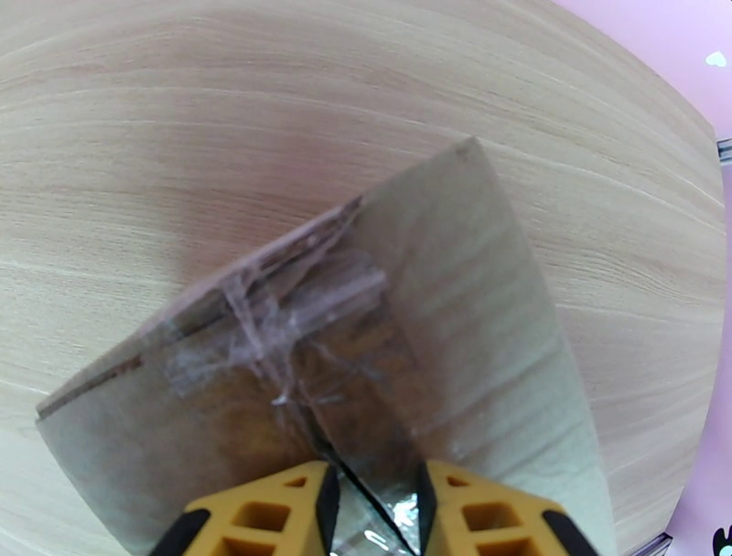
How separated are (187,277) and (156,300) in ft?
0.086

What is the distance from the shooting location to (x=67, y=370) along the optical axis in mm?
194

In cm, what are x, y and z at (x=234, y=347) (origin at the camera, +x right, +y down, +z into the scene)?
(-3.1, 1.5, 8.4)

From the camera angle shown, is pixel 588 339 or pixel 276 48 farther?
pixel 588 339

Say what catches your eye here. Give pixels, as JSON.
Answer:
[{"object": "box", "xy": [476, 302]}]

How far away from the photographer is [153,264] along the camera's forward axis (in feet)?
0.695

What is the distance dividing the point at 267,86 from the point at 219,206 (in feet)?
0.289

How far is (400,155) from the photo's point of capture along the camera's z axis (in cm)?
25.0

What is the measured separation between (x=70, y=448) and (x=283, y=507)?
0.065 metres

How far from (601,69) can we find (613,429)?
38.7 cm

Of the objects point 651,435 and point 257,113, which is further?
point 651,435

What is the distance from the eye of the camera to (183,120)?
0.213 meters

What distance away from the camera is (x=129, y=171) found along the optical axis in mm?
205

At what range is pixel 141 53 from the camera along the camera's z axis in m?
0.199

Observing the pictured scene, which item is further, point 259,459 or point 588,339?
point 588,339

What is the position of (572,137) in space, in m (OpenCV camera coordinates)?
(0.181, -0.131, 0.291)

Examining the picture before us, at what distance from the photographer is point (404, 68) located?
0.819 feet

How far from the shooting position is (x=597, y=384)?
1.002 ft
